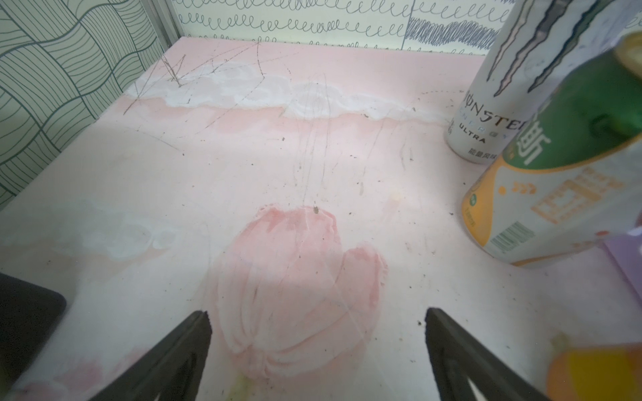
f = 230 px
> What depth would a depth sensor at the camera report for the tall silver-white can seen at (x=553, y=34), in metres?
0.130
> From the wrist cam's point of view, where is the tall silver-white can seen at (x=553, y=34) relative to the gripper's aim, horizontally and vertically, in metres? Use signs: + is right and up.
0.137, 0.107
